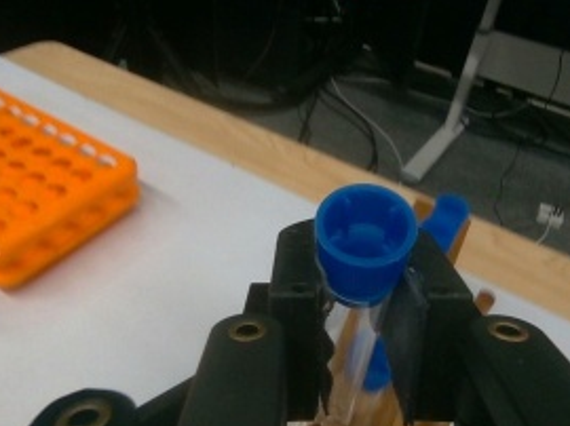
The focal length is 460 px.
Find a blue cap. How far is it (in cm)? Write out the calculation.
Pixel: (366, 226)
Edge pixels: (366, 184), (366, 304)
Apparent size = 304 − 184 = 120 px
Real size ≈ 2.3 cm
Depth = focal length × real size / apparent size = 460 × 2.3 / 120 = 8.8 cm
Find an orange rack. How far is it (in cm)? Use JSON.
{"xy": [3, 182], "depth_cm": 31.5}
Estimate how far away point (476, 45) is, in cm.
146.7
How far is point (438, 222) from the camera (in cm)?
20.8
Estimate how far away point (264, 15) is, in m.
1.460
